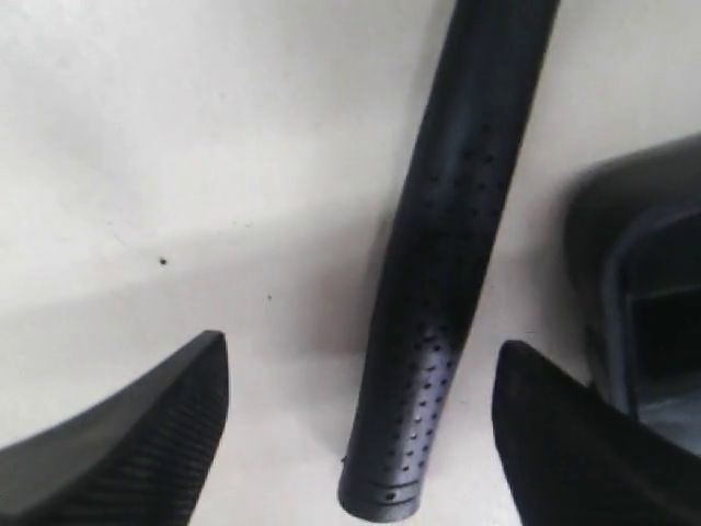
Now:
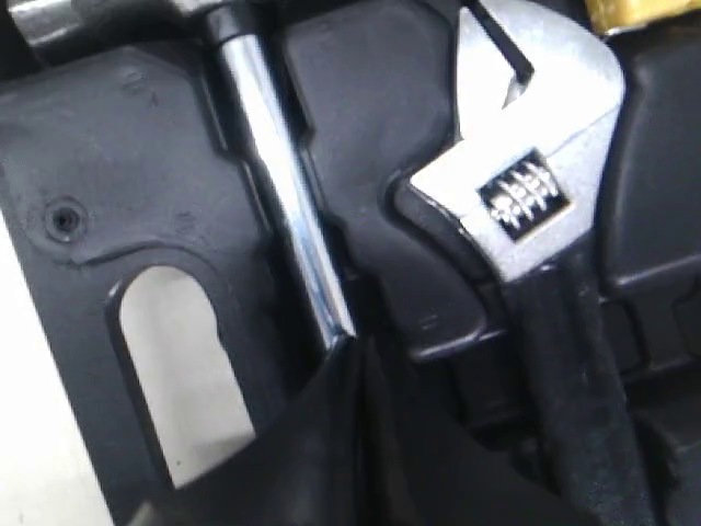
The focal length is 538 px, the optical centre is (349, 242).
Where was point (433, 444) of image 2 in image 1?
on the gripper
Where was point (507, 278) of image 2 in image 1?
out of view
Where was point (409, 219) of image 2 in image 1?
out of view
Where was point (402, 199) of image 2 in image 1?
out of view
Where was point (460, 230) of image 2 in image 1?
out of view
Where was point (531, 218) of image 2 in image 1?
out of view
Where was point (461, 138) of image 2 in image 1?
out of view
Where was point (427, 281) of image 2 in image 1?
out of view
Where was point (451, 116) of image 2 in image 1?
out of view
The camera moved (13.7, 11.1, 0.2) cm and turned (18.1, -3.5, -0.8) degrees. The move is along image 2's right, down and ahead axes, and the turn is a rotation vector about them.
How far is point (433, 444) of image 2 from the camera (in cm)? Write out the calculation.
In image 1: it moves with the camera, so can't triangulate
Depth: about 7.4 cm
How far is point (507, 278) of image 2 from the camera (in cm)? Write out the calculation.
In image 1: out of view, so can't triangulate
Depth: about 10.9 cm
